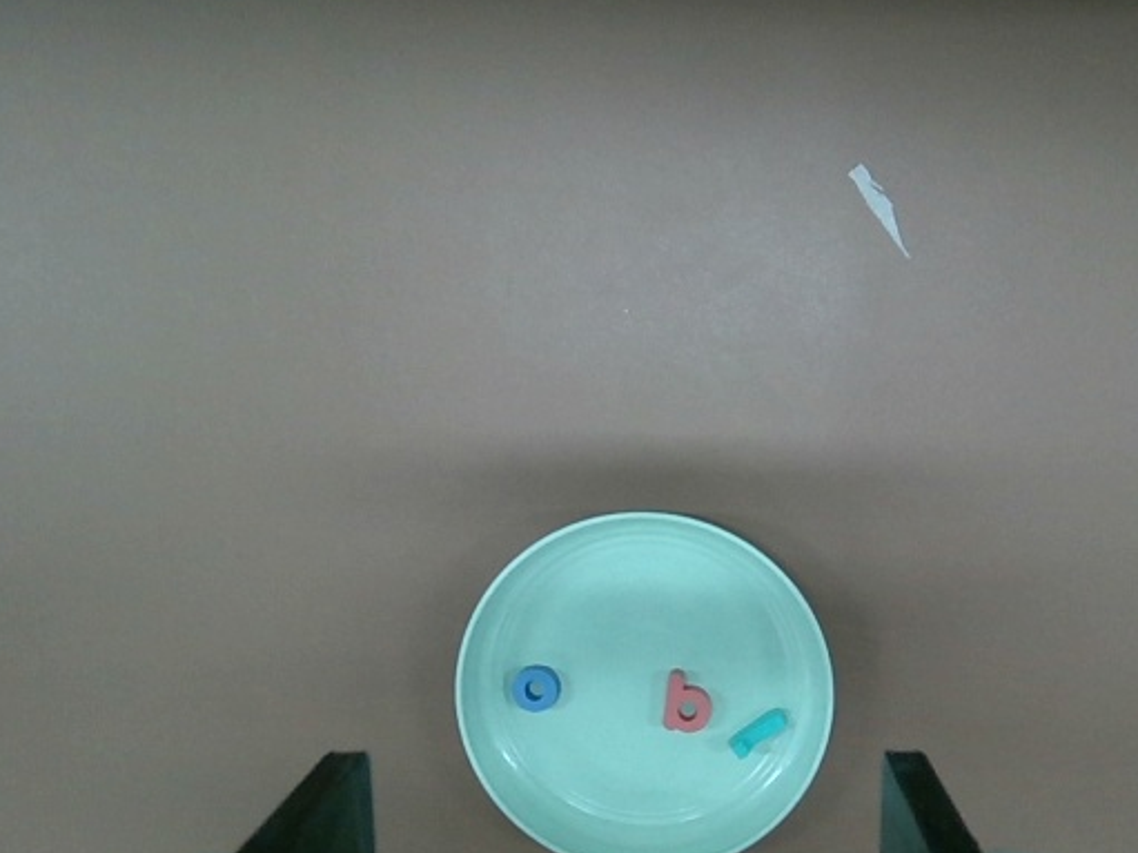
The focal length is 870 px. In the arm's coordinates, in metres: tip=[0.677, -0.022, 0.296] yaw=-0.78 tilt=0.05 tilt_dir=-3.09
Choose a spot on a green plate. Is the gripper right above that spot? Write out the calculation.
Green plate: at (624, 600)
Spot straight below the gripper: (683, 489)
Gap right in the image ~ -0.033 m
Gap up in the image ~ -0.059 m
Image right, in the arm's axes = (cos(yaw), sin(yaw)) = (cos(-0.78), sin(-0.78)) = (0.711, -0.703)
Image up, in the arm's axes = (-sin(yaw), cos(yaw)) = (0.703, 0.711)
Move = gap right * image right + gap up * image up = -0.033 * (0.711, -0.703) + (-0.059) * (0.703, 0.711) = (-0.065, -0.019) m
New position = tip + move = (0.677, -0.022) + (-0.065, -0.019) = (0.612, -0.041) m
Distance to move = sqrt((-0.065)**2 + (-0.019)**2) = 0.068 m
Lined up (within 0.02 m)? 0.068 >= 0.02, so no
